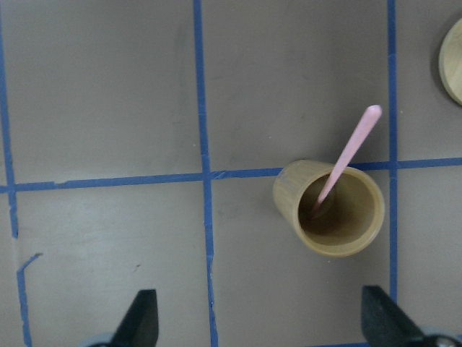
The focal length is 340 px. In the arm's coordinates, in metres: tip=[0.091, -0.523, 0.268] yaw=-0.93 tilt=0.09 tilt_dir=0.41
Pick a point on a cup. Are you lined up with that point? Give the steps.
Cup: pixel (347, 222)
Where the gripper would land: (238, 214)
Offset right in the picture ≈ 0.114 m
Offset up in the picture ≈ -0.001 m
Picture right, in the arm's axes = (cos(yaw), sin(yaw)) = (cos(-0.93), sin(-0.93)) = (0.598, -0.802)
Picture up, in the arm's axes = (-sin(yaw), cos(yaw)) = (0.802, 0.598)
Move = offset right × picture right + offset up × picture up = 0.114 × (0.598, -0.802) + (-0.001) × (0.802, 0.598) = (0.067, -0.092) m
Goal = tip + move = (0.091, -0.523) + (0.067, -0.092) = (0.158, -0.615) m
Length of the move = √(0.067² + (-0.092)²) = 0.114 m
Lined up (within 0.02 m)? 0.114 ≥ 0.02, so no
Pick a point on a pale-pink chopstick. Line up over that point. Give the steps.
Pale-pink chopstick: pixel (372, 112)
Where the gripper would land: (238, 214)
Offset right in the picture ≈ 0.079 m
Offset up in the picture ≈ 0.092 m
Picture right, in the arm's axes = (cos(yaw), sin(yaw)) = (cos(-0.93), sin(-0.93)) = (0.598, -0.802)
Picture up, in the arm's axes = (-sin(yaw), cos(yaw)) = (0.802, 0.598)
Move = offset right × picture right + offset up × picture up = 0.079 × (0.598, -0.802) + 0.092 × (0.802, 0.598) = (0.121, -0.008) m
Goal = tip + move = (0.091, -0.523) + (0.121, -0.008) = (0.212, -0.531) m
Length of the move = √(0.121² + (-0.008)²) = 0.121 m
Lined up before moving (within 0.02 m)? 0.121 ≥ 0.02, so no
